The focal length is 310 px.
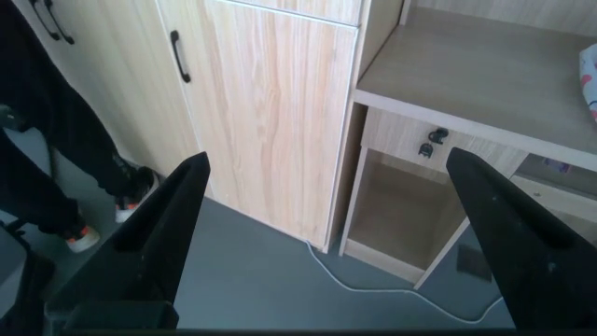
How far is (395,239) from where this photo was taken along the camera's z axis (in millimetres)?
968

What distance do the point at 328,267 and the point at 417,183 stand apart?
43.7 cm

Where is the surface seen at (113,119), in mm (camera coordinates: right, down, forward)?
(-611, -181, 1001)

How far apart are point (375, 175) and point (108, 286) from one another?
1100 millimetres

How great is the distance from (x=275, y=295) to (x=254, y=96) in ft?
2.07

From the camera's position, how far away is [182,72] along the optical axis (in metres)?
0.68

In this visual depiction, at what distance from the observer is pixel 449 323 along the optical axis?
0.92m

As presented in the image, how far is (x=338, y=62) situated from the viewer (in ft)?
1.74

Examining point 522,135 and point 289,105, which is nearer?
point 522,135

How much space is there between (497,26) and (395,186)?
0.56 metres

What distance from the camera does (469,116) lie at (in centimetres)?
50.9

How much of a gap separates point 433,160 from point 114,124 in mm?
994

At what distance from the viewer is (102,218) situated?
111.7 centimetres

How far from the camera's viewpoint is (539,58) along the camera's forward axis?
2.063 feet

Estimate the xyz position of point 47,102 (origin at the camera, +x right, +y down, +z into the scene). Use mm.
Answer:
(-609, -177, 732)

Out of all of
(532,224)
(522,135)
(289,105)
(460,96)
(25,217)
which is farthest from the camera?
(25,217)

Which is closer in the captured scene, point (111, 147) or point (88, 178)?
point (111, 147)

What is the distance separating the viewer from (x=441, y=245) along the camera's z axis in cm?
81.2

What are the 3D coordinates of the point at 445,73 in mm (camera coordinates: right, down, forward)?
(287, -197, 589)

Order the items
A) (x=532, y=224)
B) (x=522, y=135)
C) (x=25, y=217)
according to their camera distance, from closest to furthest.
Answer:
(x=532, y=224), (x=522, y=135), (x=25, y=217)

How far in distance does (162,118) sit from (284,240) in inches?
22.09

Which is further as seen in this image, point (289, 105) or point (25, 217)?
point (25, 217)

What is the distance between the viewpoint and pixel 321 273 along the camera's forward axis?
1.01 meters
